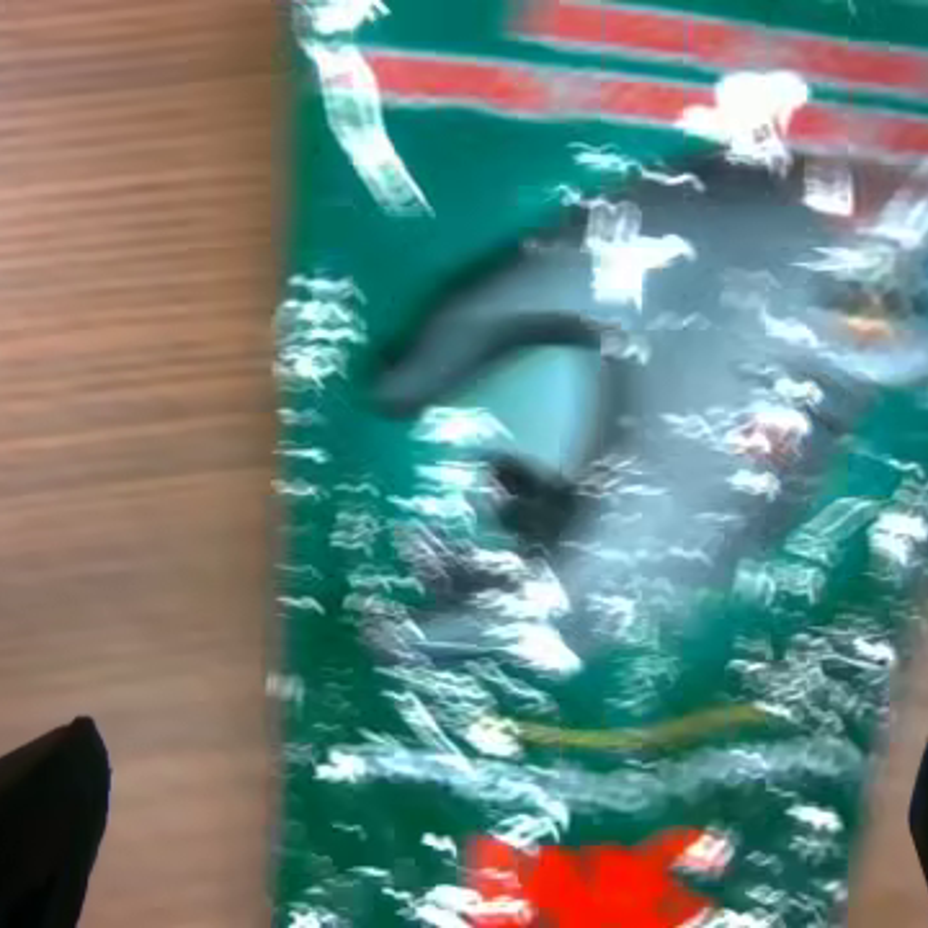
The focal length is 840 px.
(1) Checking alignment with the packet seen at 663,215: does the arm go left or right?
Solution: right
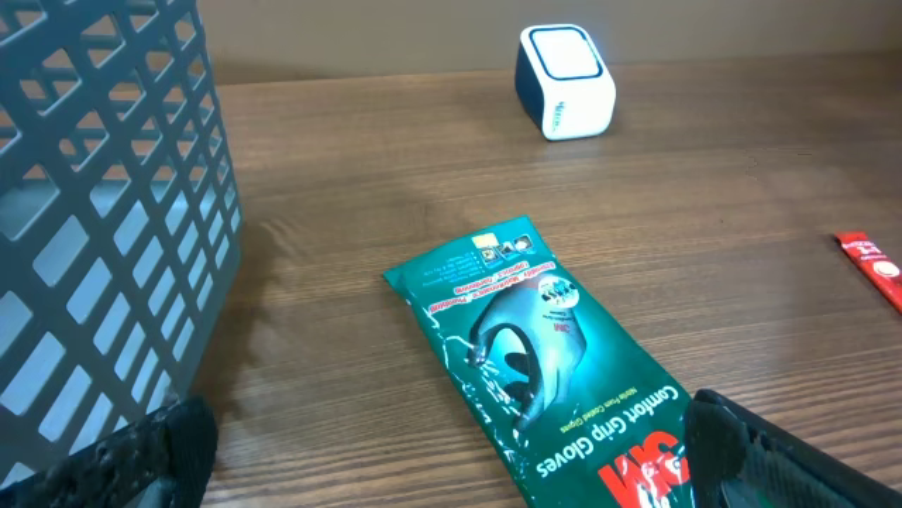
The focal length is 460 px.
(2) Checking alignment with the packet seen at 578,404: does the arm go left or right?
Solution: right
